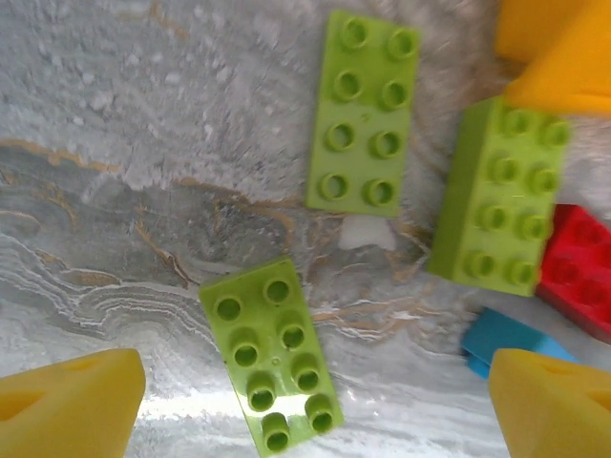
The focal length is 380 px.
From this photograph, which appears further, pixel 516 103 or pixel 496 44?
pixel 496 44

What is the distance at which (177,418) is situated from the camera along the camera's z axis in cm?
12.9

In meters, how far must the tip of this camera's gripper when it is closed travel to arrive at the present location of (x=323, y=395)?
0.043

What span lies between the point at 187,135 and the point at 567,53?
0.112m

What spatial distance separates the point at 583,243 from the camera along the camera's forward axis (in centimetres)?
13.3

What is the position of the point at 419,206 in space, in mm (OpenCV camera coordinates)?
(41, -9, 140)

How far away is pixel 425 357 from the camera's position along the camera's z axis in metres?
0.147

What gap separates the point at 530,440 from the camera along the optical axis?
77 millimetres

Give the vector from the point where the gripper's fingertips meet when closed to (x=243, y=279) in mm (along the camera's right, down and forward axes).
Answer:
(-22, -19, 26)

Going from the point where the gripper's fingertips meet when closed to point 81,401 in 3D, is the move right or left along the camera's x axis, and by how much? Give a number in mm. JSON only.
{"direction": "left", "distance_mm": 45}

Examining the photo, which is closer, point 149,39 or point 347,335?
point 149,39

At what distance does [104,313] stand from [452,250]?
0.387ft

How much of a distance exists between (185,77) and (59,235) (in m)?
0.063

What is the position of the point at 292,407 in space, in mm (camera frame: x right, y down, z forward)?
(-6, 61, 127)

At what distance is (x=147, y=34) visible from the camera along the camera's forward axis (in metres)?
0.116

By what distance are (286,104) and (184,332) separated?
85 millimetres

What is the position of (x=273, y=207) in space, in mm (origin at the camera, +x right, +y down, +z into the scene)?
(-13, -8, 129)

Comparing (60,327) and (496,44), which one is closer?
(60,327)

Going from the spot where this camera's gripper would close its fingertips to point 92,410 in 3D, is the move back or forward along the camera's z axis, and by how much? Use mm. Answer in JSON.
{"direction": "back", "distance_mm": 19}

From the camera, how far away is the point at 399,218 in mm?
139

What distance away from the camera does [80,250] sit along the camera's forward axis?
118 millimetres

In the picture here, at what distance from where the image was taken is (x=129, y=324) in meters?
0.123

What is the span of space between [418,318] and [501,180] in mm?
59

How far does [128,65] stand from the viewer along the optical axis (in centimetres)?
11.5

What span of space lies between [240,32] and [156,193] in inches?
2.32
